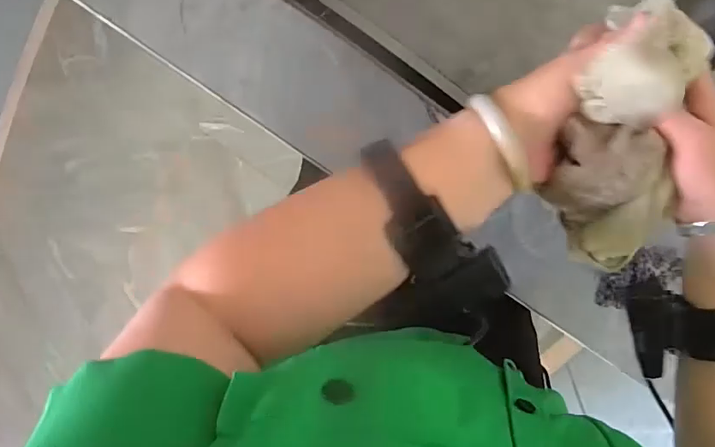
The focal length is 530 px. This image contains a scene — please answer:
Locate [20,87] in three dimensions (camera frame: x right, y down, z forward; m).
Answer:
(-0.971, -0.376, 1.253)

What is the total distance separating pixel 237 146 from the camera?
131.7 centimetres

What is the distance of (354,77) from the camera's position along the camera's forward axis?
428mm

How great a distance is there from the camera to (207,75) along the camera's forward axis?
0.434 metres

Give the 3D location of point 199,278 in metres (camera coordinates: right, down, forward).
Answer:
(-0.089, 0.032, 0.287)

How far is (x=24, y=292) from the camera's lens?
5.208ft

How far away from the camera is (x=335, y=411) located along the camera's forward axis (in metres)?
0.200

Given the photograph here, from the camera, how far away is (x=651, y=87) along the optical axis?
24.4 cm

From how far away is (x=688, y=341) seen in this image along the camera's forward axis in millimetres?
301

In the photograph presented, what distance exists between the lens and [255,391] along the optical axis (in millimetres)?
200

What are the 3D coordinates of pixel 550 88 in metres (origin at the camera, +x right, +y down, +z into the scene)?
(0.111, -0.077, 0.282)

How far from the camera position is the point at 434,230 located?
11.50 inches
